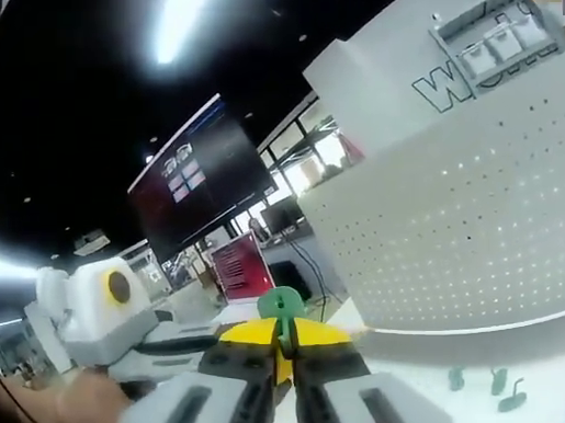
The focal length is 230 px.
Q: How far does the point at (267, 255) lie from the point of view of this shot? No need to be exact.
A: 3.1m.
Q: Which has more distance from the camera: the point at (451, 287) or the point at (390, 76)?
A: The point at (390, 76).
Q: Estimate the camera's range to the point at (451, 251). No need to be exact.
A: 0.3m.
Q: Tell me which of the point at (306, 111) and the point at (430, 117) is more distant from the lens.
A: The point at (306, 111).
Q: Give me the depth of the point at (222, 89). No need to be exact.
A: 2.5m.
